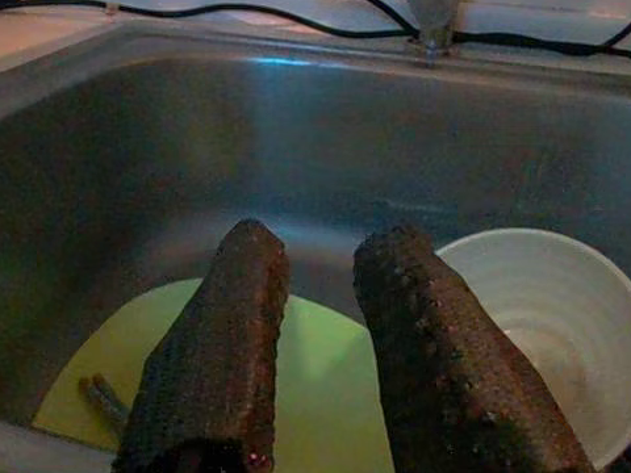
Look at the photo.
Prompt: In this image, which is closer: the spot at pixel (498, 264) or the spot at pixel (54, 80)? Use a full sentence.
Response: Measured from the camera, the closer of the spot at pixel (498, 264) and the spot at pixel (54, 80) is the spot at pixel (54, 80).

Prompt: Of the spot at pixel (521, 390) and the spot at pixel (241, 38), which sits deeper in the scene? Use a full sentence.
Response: Checking the spot at pixel (521, 390) against the spot at pixel (241, 38), the farther from the camera turns out to be the spot at pixel (241, 38).

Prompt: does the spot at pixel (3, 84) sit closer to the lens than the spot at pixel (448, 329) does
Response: No

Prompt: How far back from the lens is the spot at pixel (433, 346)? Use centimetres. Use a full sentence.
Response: The spot at pixel (433, 346) sits 7.0 cm from the camera.

